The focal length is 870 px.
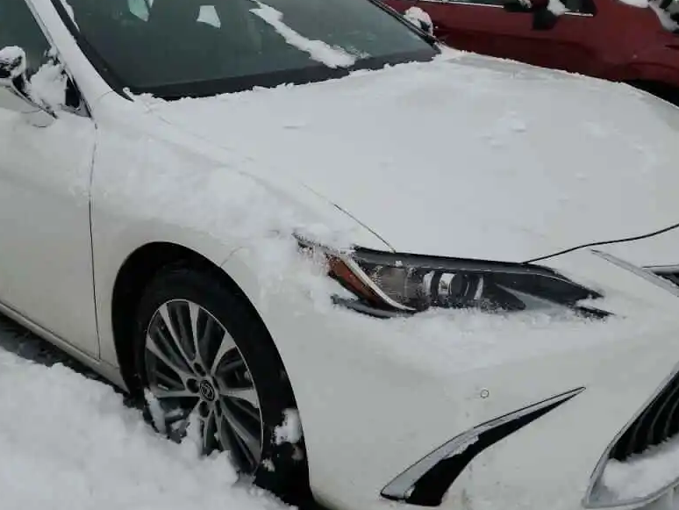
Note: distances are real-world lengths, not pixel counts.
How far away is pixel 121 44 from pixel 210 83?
13.6 inches

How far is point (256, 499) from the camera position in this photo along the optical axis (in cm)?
234

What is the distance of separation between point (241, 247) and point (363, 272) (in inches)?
13.7

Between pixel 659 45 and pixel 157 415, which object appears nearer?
pixel 157 415

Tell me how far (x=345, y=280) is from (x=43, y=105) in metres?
1.35

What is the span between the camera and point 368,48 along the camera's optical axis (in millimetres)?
3447

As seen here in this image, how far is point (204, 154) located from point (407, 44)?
151 cm

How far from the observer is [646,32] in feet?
15.2

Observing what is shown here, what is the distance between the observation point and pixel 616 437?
2.03 metres

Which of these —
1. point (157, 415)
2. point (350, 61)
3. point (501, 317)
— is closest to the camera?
point (501, 317)

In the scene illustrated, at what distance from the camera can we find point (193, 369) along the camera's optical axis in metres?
2.48

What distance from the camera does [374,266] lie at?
2.03m

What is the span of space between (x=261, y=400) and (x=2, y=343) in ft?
5.74

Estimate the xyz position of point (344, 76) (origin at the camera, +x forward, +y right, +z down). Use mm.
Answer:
(3121, 15, -637)

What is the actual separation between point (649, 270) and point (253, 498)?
1176 mm

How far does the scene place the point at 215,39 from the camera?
3.09 metres

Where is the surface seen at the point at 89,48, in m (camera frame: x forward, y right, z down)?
(2.82, -0.82, -0.68)

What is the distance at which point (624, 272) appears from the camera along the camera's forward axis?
6.81 feet

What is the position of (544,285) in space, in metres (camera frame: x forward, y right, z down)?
(2.03, 0.47, 0.07)

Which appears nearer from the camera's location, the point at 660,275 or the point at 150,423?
the point at 660,275

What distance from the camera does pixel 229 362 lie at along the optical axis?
7.74 feet

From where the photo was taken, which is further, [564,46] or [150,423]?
[564,46]

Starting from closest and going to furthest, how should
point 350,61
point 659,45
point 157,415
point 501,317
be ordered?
point 501,317
point 157,415
point 350,61
point 659,45
